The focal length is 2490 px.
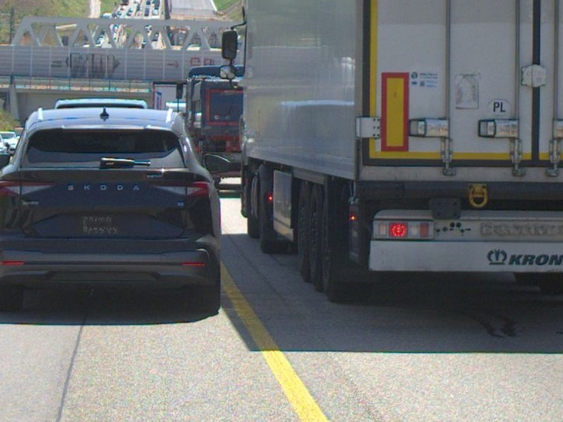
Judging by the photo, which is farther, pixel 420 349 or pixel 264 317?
pixel 264 317

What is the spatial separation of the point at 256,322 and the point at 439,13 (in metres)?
2.76

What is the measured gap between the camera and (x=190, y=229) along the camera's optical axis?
1825cm

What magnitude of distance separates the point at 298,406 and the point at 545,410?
4.31 feet

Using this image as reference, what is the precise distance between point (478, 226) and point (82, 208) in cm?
339

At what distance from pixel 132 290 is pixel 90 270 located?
67 centimetres

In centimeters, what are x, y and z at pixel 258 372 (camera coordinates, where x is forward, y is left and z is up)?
(1487, 14, -96)

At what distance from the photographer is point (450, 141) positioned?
17.6m

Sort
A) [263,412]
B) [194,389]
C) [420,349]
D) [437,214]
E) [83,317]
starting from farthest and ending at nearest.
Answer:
[83,317] > [437,214] > [420,349] > [194,389] > [263,412]

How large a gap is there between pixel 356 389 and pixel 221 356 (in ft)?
6.34

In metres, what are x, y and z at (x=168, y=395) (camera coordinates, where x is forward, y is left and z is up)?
(13.73, 0.63, -1.01)

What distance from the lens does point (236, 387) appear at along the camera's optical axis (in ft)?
46.2

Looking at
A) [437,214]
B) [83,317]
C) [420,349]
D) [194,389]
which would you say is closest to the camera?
[194,389]

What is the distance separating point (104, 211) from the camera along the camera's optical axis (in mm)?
18147

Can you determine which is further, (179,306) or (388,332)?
(179,306)

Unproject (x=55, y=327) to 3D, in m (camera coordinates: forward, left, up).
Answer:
(17.83, 1.62, -0.84)

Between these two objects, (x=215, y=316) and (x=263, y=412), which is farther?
(x=215, y=316)

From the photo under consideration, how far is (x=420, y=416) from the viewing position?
12.9 metres

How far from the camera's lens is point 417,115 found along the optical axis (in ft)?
57.4

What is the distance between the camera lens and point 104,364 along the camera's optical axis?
15.2m

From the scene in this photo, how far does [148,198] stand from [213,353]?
2.32 meters

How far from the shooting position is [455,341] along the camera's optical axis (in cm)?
1733

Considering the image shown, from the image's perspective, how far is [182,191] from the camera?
1817cm
